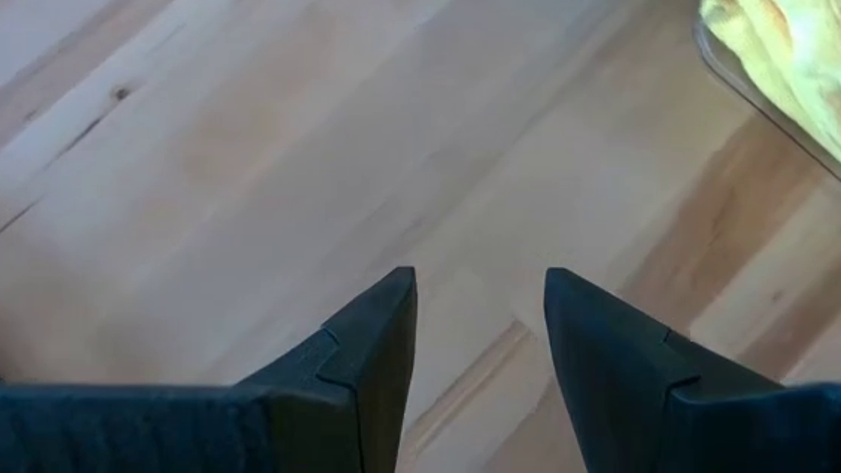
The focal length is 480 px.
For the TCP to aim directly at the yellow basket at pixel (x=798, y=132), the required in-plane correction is 0.152 m to the right and 0.014 m up.
